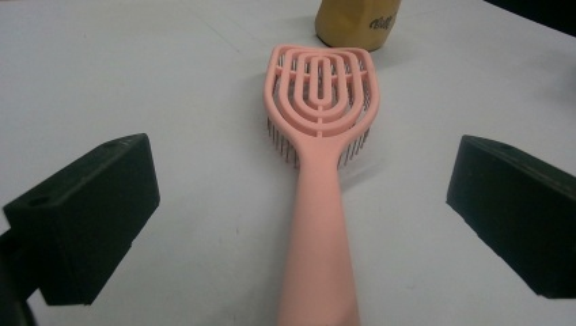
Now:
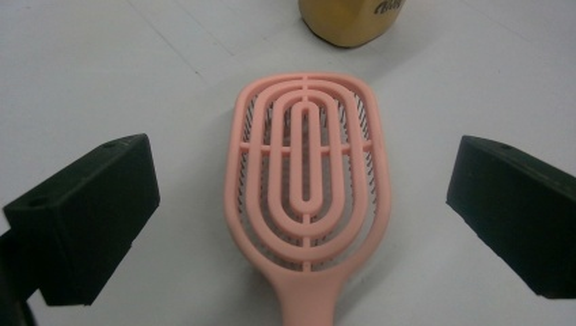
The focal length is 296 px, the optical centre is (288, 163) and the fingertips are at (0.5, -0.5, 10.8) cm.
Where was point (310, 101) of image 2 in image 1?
[325, 57]
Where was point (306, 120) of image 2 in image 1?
[321, 67]
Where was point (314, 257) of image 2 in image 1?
[325, 128]
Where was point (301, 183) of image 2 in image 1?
[317, 90]
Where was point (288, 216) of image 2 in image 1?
[308, 106]
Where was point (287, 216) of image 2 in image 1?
[307, 106]
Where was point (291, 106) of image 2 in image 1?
[310, 57]
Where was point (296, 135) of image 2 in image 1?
[314, 70]
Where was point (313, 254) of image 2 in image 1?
[324, 127]
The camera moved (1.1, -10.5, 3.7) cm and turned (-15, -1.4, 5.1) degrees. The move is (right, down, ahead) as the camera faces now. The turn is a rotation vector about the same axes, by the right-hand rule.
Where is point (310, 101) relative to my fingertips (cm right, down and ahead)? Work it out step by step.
Same point in image 1: (325, 57)
Lens distortion: small
Corrected for the turn = (325, 57) rotated by (15, 1.4, -5.1) degrees = (324, -46)
Disparity in y = -46 - 101 = -147 px
Pixels from centre = -46 - 163 = -209 px
Depth = (focal length * move down - pixels from centre * move ahead) / disparity = (296 * (-10.5) - (-209) * 3.7) / (-147) = (-3108 - (-773.3)) / (-147) = -2334.7 / (-147) = 15.9 cm
Right of the camera = (x - centre x) * depth / focal length = (310 - 288) * 15.9 / 296 = 1.2 cm
Down from the camera = (y - centre y) * depth / focal length = (101 - 163) * 15.9 / 296 = -3.3 cm
Offset = (right, down, depth) - fingertips = (1.2, -3.3, 15.9) - (0.5, -0.5, 10.8) = (0.7, -2.8, 5.1) cm
Would closing now pinch that exact spot? no
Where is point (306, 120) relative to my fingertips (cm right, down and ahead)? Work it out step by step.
Same point in image 1: (321, 67)
Lens distortion: small
Corrected for the turn = (321, 67) rotated by (15, 1.4, -5.1) degrees = (320, -33)
Disparity in y = -33 - 120 = -153 px
Pixels from centre = -33 - 163 = -196 px
Depth = (focal length * move down - pixels from centre * move ahead) / disparity = (296 * (-10.5) - (-196) * 3.7) / (-153) = (-3108 - (-725.2)) / (-153) = -2382.8 / (-153) = 15.6 cm
Right of the camera = (x - centre x) * depth / focal length = (306 - 288) * 15.6 / 296 = 0.9 cm
Down from the camera = (y - centre y) * depth / focal length = (120 - 163) * 15.6 / 296 = -2.3 cm
Offset = (right, down, depth) - fingertips = (0.9, -2.3, 15.6) - (0.5, -0.5, 10.8) = (0.4, -1.8, 4.8) cm
Would closing now pinch that exact spot? no
